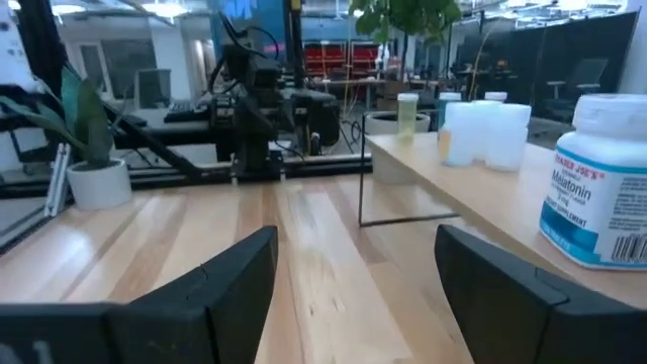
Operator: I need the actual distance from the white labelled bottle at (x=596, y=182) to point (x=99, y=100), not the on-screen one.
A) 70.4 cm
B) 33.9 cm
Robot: A)
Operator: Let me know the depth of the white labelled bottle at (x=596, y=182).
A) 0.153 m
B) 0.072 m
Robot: A)
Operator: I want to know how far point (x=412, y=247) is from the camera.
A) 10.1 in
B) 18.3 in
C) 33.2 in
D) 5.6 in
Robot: B)
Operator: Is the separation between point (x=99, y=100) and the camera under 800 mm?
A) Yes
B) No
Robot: A)
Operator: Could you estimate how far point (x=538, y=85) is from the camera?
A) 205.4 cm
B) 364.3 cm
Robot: B)
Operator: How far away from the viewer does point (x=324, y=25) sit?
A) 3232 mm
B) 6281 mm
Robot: A)
